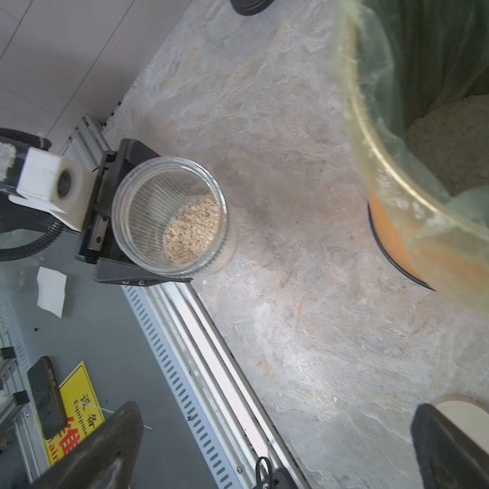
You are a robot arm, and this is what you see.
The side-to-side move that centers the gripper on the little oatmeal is 8.5 cm left.
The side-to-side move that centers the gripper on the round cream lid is 22.7 cm right.
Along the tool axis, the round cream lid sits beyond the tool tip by 13.9 cm.
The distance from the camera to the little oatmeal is 26.1 cm.
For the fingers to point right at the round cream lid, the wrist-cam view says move down.
